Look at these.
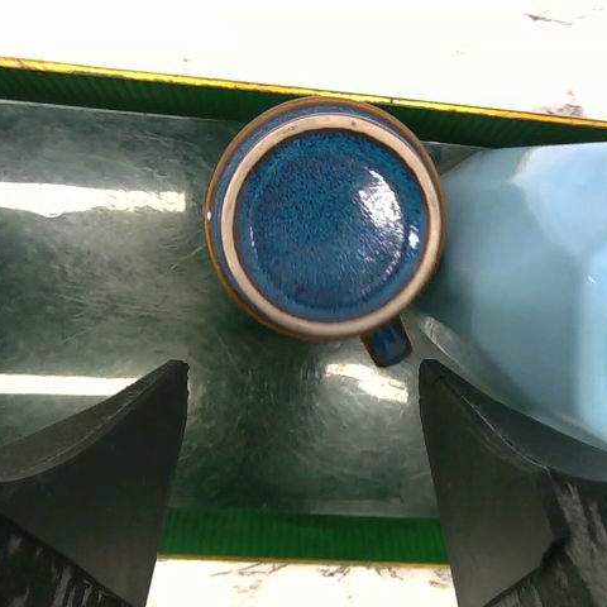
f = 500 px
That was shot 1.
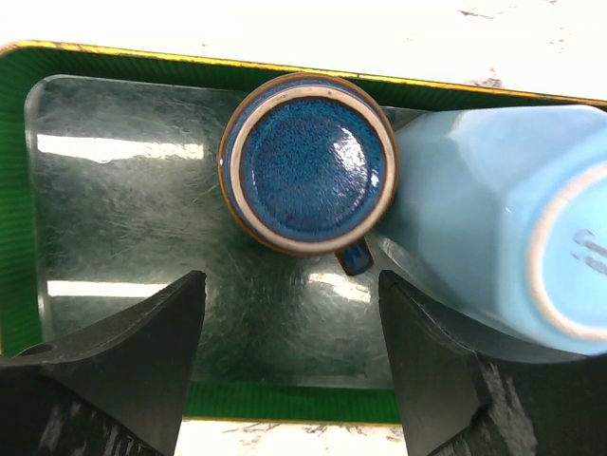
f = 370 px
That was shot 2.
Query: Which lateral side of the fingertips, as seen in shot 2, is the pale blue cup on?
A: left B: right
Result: B
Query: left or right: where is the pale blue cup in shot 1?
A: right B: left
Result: A
